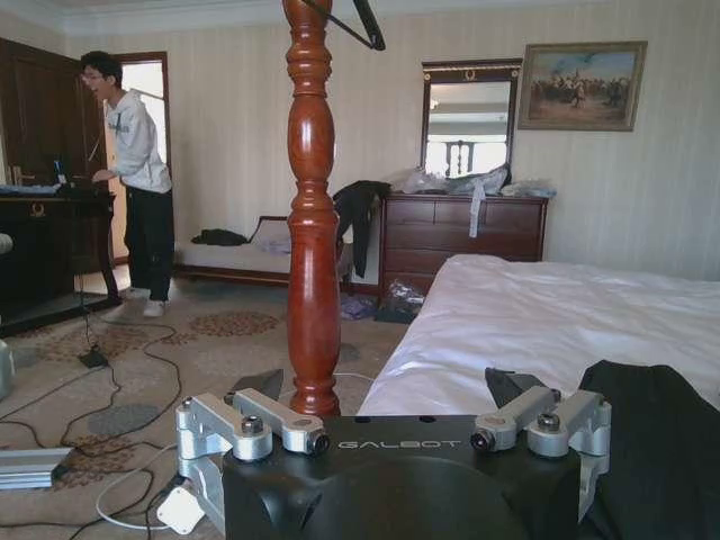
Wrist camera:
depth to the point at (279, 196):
156 in
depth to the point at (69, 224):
116 in
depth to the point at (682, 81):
121 in
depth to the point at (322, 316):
30 in
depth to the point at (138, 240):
126 in
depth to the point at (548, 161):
133 in
